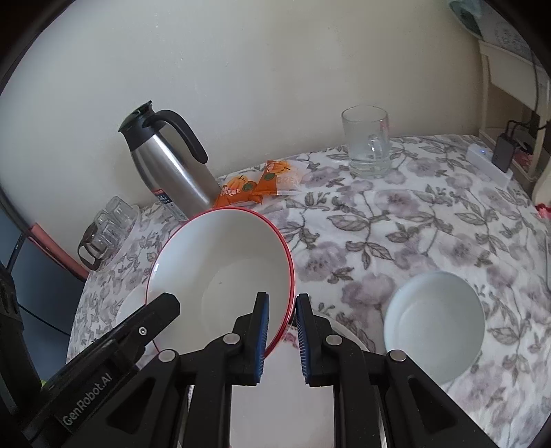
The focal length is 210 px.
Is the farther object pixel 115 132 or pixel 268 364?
pixel 115 132

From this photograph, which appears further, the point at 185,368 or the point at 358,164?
the point at 358,164

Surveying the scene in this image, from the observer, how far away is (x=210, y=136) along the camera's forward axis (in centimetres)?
45.7

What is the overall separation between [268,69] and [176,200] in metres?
0.34

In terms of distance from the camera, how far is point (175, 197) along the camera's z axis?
1.244 ft

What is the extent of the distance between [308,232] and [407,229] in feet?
0.49

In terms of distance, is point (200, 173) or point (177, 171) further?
point (200, 173)

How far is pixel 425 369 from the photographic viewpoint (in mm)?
160

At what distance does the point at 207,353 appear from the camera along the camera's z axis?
0.07 meters

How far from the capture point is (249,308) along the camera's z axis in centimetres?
16.3

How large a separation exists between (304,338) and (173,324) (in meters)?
0.11

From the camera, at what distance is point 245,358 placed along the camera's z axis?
71 mm

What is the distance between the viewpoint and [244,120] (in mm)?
427

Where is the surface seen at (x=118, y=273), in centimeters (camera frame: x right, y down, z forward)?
(-44.2, 8.4, 45.7)

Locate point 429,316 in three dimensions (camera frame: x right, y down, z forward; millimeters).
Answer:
(160, 78, 175)

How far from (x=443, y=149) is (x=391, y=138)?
0.426 feet

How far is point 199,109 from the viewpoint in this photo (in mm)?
396
